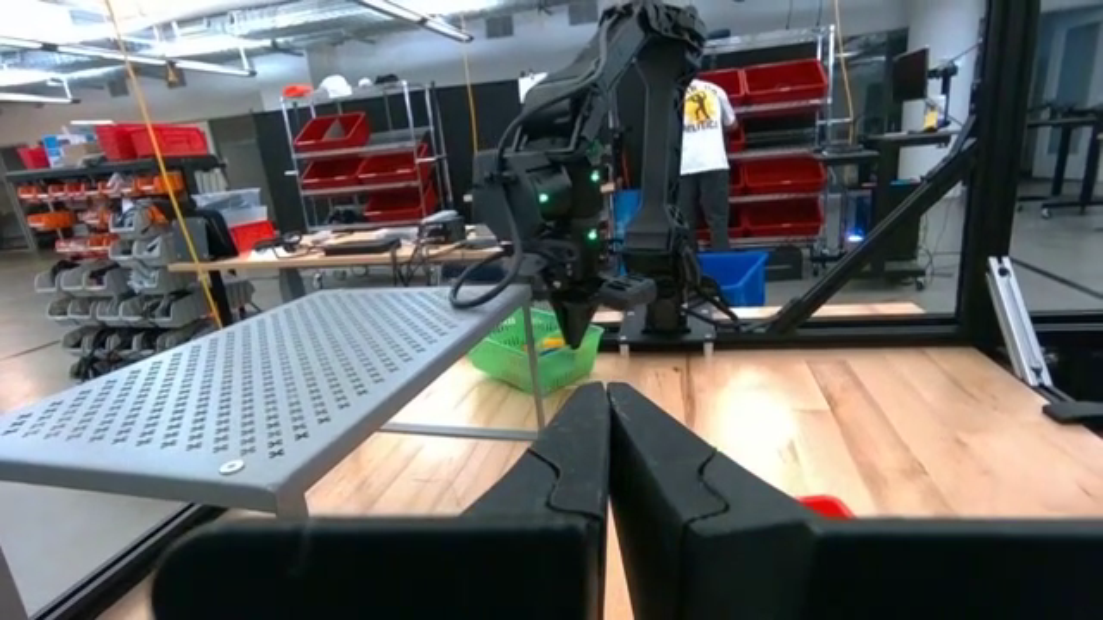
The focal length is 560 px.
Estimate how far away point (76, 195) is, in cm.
265.7
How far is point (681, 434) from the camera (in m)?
0.081
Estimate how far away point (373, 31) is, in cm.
447.8
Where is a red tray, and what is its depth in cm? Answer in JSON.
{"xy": [795, 174], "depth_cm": 349.7}
